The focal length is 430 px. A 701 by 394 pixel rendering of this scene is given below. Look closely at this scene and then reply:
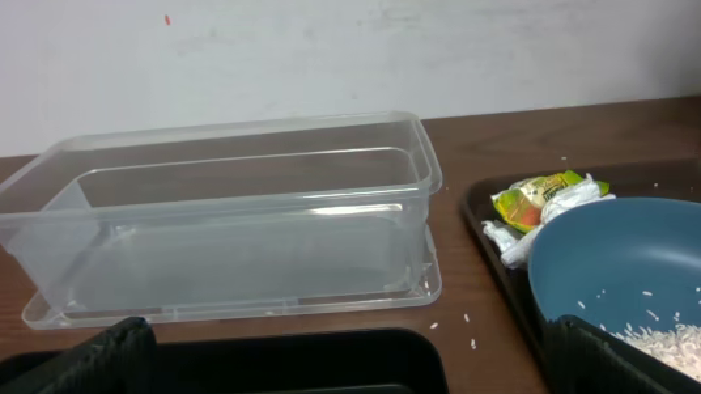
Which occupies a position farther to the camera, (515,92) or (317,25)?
(515,92)

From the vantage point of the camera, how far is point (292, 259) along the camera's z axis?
305 millimetres

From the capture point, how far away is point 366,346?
0.851ft

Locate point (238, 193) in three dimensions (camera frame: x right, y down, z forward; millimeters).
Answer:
(-105, -4, 399)

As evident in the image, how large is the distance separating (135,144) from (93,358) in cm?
34.1

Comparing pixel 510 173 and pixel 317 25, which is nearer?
pixel 510 173

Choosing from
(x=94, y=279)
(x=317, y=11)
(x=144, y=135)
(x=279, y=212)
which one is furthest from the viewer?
(x=317, y=11)

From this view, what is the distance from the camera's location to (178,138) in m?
0.376

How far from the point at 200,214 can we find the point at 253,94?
0.352 m

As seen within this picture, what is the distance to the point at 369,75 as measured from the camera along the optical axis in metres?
0.579

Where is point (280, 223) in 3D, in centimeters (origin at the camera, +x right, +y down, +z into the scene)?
(-4.6, 1.7, 28.2)

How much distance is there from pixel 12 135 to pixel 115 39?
0.219 meters

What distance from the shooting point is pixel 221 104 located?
0.587 m

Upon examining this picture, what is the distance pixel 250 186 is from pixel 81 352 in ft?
1.068

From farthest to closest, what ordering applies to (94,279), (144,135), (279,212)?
(144,135), (94,279), (279,212)

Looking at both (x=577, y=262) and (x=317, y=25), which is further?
(x=317, y=25)

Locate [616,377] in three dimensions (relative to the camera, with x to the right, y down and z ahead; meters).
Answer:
(0.043, 0.029, 0.069)

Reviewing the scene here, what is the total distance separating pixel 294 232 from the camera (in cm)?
28.8

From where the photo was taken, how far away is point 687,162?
0.440 m

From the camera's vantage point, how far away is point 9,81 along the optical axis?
1.815 ft

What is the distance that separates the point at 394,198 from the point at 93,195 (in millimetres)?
287

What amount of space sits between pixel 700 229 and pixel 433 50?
14.52 inches

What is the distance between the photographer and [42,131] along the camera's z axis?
59.1cm
